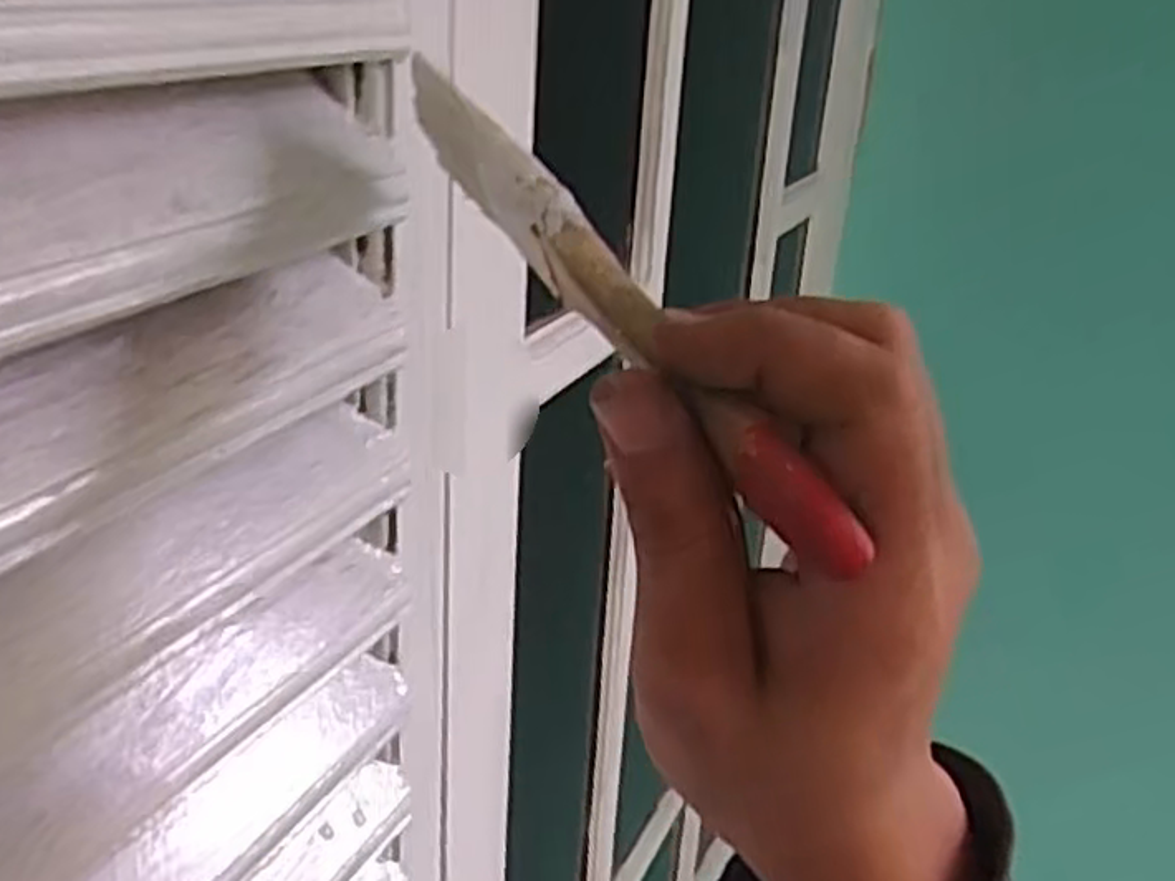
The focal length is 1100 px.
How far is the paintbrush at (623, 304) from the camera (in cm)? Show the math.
Opposite edges: (413, 78), (859, 571)
Physical size across the line of sight ≈ 14.1 cm
Apparent size = √((859 − 413)² + (571 − 78)²) = 665 px
Distance from the camera = focal length × physical size / apparent size = 1100 × 14.1 / 665 = 23.3 cm
